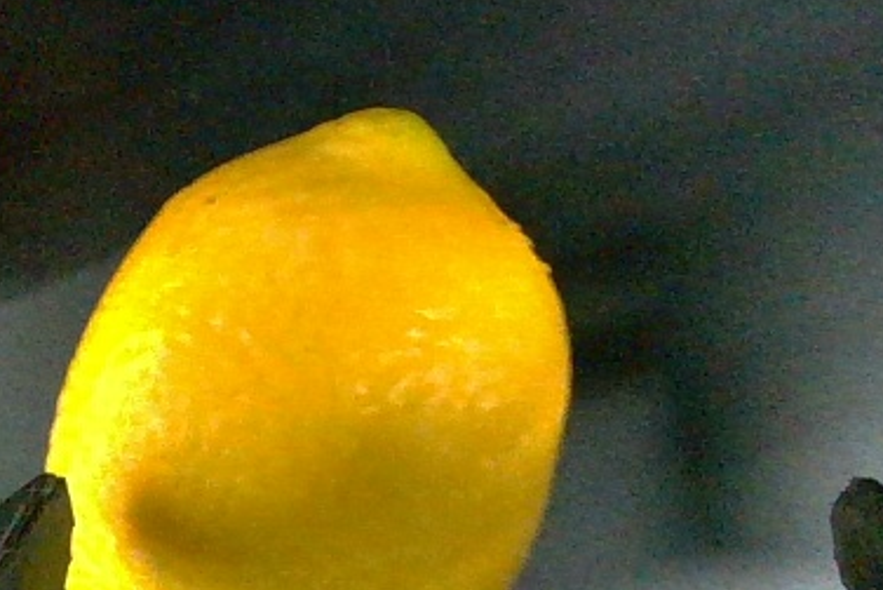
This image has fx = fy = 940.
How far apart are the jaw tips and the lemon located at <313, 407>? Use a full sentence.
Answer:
The separation between the fingertips and the lemon located at <313, 407> measures 0.018 m.
